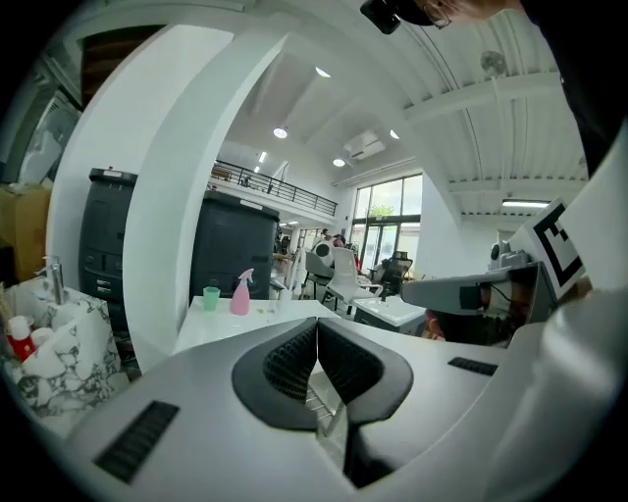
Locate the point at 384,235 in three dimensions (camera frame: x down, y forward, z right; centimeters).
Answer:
(-56.1, 573.0, 284.7)

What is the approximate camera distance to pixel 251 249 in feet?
2.826

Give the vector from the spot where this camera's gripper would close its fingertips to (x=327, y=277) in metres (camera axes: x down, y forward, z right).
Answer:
(0.339, 1.896, 0.166)

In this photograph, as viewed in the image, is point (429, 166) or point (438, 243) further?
point (438, 243)

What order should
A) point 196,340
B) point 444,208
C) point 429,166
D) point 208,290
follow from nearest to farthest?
point 196,340 < point 208,290 < point 429,166 < point 444,208

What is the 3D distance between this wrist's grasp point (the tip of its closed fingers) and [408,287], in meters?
0.095

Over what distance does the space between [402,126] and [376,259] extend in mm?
5168

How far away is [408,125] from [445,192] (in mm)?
1891

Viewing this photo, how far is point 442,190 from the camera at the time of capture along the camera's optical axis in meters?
2.251

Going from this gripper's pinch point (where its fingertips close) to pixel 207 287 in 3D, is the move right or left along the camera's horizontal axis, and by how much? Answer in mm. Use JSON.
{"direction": "left", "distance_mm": 489}

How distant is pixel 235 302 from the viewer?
604 millimetres

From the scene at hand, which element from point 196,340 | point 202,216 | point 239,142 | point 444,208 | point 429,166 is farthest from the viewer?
point 239,142

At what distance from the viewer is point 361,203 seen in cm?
675.7

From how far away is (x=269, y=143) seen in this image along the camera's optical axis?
16.802 feet

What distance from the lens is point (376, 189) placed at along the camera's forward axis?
618.6cm

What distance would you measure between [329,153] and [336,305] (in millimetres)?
6589

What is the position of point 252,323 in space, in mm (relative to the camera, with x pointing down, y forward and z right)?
(309, 557, -259)

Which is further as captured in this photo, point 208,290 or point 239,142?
point 239,142

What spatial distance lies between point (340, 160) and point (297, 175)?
6.723 feet

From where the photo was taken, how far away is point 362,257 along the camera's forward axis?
6.390 m

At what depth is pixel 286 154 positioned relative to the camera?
5.660 metres

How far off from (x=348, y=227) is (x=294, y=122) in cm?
508.6

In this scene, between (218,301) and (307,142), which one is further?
(307,142)

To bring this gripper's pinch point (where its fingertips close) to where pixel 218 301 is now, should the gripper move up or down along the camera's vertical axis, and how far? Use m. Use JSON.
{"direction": "down", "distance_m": 0.199}

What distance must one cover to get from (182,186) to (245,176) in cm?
593.5

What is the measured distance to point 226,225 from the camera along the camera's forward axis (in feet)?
2.412

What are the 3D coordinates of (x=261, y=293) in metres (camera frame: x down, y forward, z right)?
(0.300, 0.950, -0.359)
